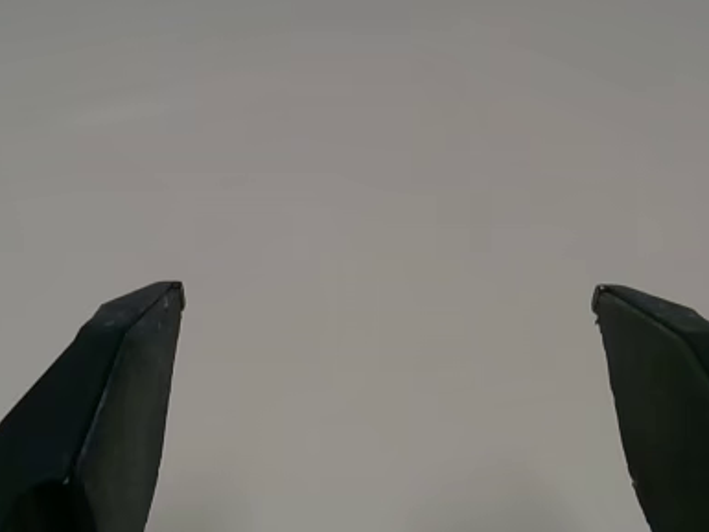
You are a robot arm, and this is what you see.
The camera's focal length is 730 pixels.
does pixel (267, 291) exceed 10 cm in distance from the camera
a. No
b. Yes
b
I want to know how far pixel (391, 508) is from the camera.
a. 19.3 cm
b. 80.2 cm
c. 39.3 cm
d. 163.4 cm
a
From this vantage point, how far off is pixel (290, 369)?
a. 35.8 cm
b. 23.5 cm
b
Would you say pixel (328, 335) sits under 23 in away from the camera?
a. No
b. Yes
b
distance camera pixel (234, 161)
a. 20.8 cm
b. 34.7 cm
b
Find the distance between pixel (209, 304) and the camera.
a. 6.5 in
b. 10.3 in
b
